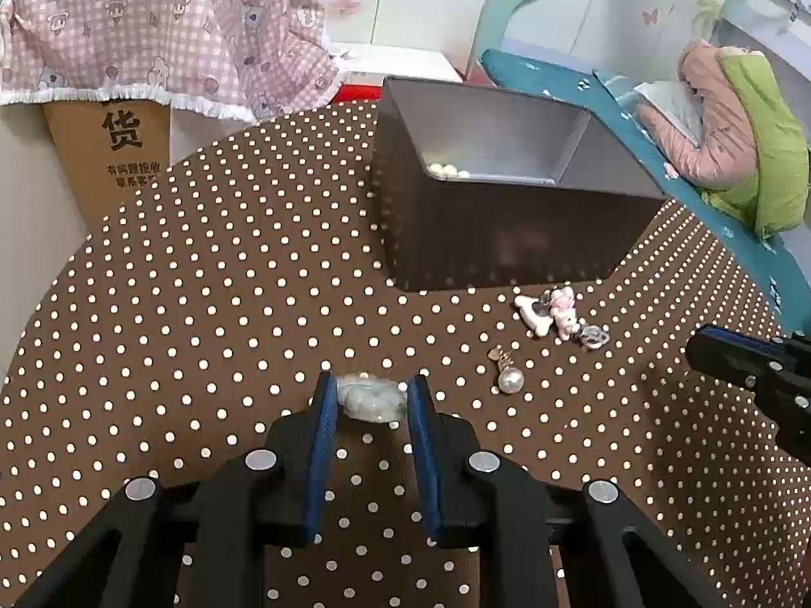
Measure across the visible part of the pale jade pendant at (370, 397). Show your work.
True span ~ 1.5 cm
Endpoints: (369, 422), (372, 377)
Span in the image = sqrt((372 - 369)**2 + (422 - 377)**2) = 45 px
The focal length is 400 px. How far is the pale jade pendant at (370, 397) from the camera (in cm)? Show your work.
Depth = focal length * true span / span in the image = 400 * 1.5 / 45 = 13.3 cm
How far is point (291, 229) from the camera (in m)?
0.21
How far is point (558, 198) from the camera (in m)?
0.15
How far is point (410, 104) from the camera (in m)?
0.20
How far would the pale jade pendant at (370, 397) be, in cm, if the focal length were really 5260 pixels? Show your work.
Depth = focal length * true span / span in the image = 5260 * 1.5 / 45 = 175.3 cm
